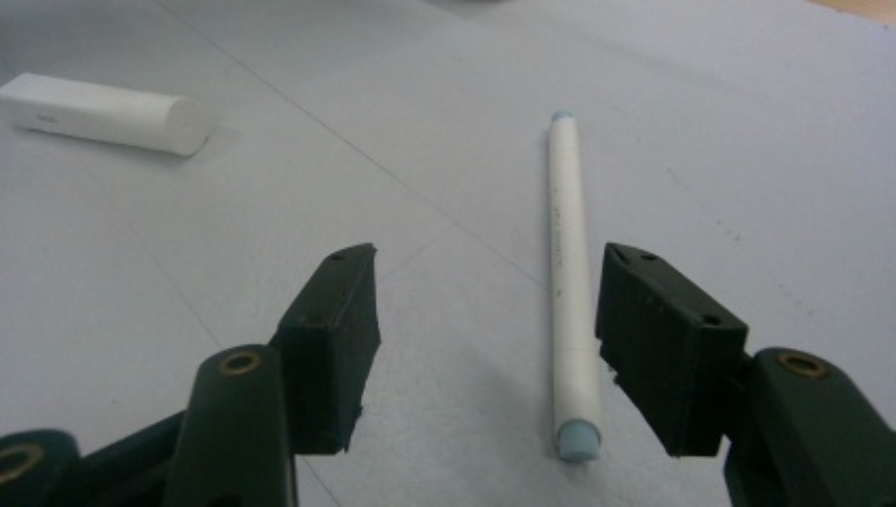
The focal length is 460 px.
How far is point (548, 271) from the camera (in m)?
0.167
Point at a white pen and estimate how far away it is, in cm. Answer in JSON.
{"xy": [569, 275], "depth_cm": 15.3}
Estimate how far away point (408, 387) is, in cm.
14.0
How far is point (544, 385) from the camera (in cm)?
14.1
